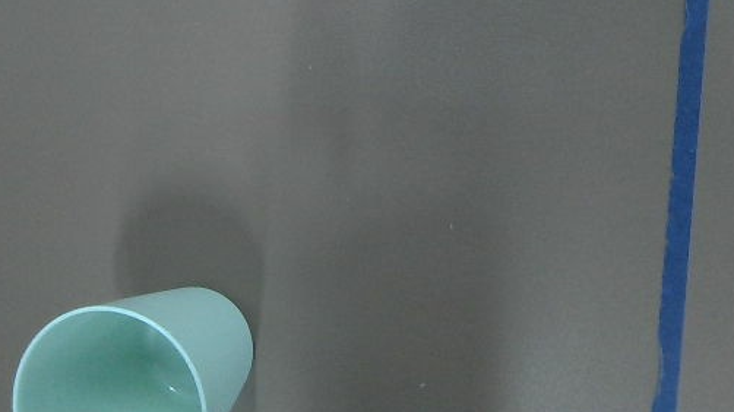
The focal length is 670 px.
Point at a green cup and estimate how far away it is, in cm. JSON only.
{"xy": [129, 384], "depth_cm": 31.4}
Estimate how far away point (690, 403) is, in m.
0.292
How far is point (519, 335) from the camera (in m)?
0.304
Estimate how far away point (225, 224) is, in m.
0.329
